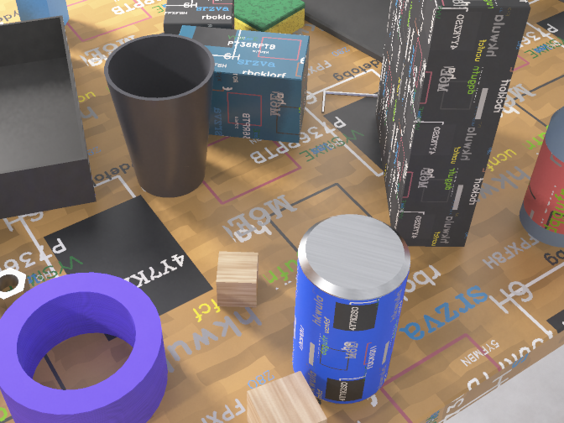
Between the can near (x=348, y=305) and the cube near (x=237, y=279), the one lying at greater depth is the cube.
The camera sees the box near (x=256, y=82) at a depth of 68.4 cm.
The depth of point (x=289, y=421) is 49.8 cm.
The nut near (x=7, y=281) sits 60.7 cm from the camera.
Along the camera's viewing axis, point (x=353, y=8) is 85.9 cm out.
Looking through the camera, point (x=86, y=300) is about 55.6 cm away.
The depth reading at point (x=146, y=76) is 66.2 cm.
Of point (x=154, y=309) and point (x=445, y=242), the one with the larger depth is point (x=445, y=242).
